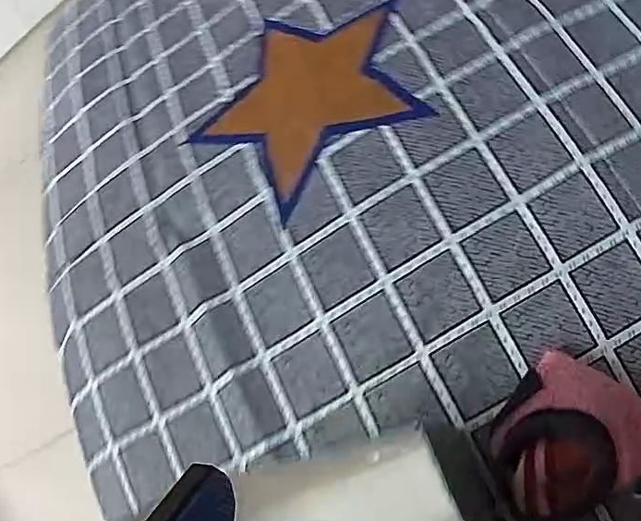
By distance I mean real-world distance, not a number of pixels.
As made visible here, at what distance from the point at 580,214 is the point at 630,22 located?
125 millimetres

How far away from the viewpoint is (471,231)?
0.269 metres

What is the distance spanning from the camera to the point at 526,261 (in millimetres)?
253

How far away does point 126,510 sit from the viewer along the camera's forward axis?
0.299m

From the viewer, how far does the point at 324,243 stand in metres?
0.299

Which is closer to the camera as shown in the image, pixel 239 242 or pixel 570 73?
pixel 570 73

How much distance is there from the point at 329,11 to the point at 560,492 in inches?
12.16

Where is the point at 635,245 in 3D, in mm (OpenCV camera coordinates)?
(144, -9, 233)

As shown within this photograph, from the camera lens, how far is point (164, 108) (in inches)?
14.79

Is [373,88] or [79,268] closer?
[373,88]

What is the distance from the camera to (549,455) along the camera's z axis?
192 mm

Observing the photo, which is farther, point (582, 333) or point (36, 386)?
point (36, 386)

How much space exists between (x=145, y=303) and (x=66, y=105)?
20.4cm

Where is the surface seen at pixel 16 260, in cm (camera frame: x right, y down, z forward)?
(-76.9, -1.7, 127.3)

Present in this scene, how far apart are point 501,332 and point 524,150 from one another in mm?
94

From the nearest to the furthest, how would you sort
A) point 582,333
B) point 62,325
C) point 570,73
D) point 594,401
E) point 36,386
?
point 594,401
point 582,333
point 570,73
point 62,325
point 36,386

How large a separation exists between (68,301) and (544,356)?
294 mm

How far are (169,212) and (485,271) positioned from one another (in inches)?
7.68

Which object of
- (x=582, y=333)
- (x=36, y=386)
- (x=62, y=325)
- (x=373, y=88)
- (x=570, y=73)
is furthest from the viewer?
(x=36, y=386)

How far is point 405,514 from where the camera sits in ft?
0.787

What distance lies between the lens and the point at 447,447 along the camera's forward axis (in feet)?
0.621

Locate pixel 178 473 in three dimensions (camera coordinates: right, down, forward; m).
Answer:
(-0.083, 0.113, 0.293)

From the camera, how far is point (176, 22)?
0.406 meters
